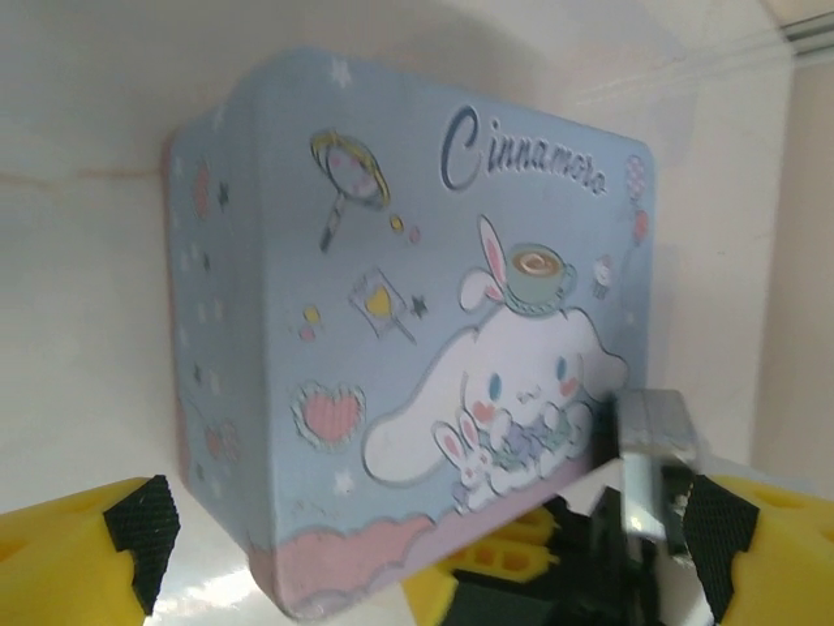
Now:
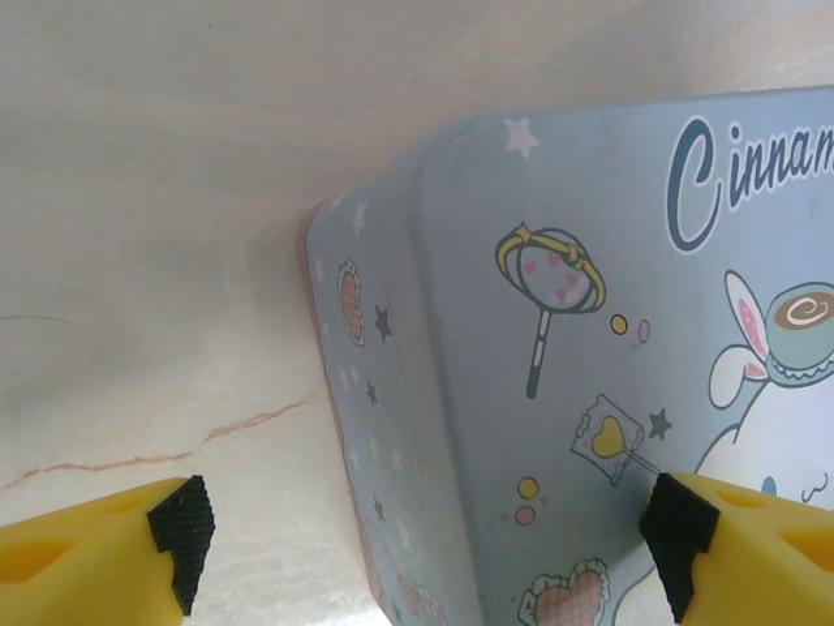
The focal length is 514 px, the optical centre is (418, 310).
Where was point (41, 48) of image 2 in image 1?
out of view
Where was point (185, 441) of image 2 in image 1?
[51, 173]
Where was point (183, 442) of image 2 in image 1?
[48, 174]
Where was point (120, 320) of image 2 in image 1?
out of view
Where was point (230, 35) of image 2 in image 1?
out of view
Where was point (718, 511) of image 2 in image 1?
on the gripper
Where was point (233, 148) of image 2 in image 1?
out of view
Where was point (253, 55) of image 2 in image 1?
out of view
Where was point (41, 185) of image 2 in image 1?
out of view
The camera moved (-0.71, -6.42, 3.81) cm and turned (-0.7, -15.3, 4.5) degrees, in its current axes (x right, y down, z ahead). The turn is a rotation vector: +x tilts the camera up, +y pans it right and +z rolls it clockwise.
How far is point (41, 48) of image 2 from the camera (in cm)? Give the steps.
Match in image 1: out of view, so can't triangulate
Depth ≈ 10.7 cm
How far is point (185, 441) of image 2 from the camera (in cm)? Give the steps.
Match in image 1: (51, 173)
Lens distortion: small
Without the rotation = (51, 173) rotated by (0.7, 15.3, -4.5) degrees = (220, 206)
Disparity in y = 206 − 441 = -235 px
Pixels from centre = 206 − 310 = -104 px
Depth = (focal length × move down − pixels from centre × move ahead) / disparity = (514 × (-6.42) − (-104) × 3.81) / (-235) = (-3299.88 − (-396.24)) / (-235) = -2903.64 / (-235) = 12.4 cm
